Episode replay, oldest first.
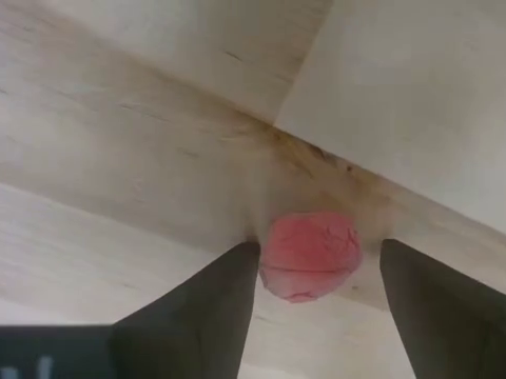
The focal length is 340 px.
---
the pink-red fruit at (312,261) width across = 28 mm.
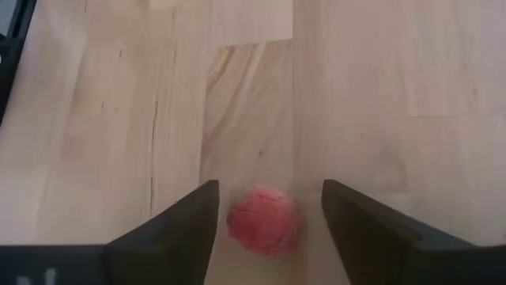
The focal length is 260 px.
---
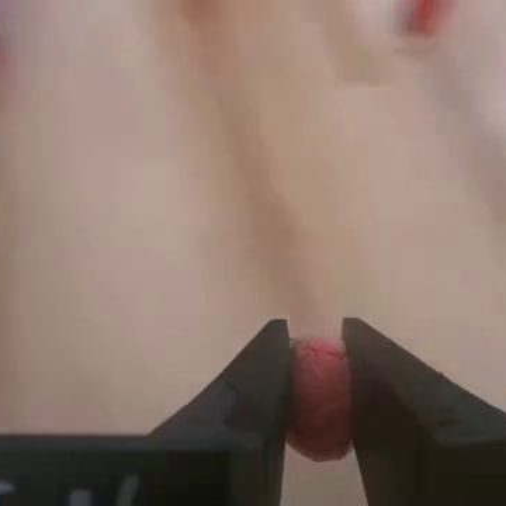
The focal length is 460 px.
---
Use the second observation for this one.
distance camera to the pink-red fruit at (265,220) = 94 mm.
